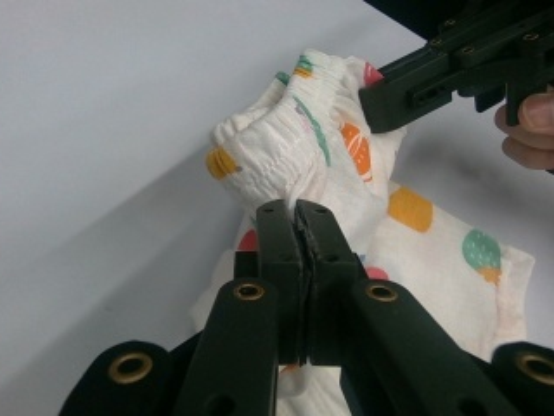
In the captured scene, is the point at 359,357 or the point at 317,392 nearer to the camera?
the point at 359,357

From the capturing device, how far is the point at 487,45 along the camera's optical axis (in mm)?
163

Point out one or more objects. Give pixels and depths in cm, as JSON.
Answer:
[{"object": "pinched cloth", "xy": [341, 163], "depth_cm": 15.2}]

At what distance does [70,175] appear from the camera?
0.532ft

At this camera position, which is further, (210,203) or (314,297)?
(210,203)

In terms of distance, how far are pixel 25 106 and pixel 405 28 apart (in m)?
0.355

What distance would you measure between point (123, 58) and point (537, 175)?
30.9 cm

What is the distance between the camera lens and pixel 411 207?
0.222 metres

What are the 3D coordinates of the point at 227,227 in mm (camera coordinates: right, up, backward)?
(-23, -9, -174)

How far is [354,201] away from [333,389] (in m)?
0.067

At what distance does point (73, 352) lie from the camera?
0.123 m

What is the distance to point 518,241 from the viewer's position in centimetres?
24.2

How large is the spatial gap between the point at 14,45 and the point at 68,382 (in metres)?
0.182

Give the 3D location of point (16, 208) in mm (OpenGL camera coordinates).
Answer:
(-105, 0, -145)

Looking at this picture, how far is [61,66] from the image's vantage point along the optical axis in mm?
199

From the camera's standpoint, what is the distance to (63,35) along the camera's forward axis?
8.45 inches

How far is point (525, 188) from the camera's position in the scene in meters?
0.282

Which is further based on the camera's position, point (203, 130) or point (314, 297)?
point (203, 130)
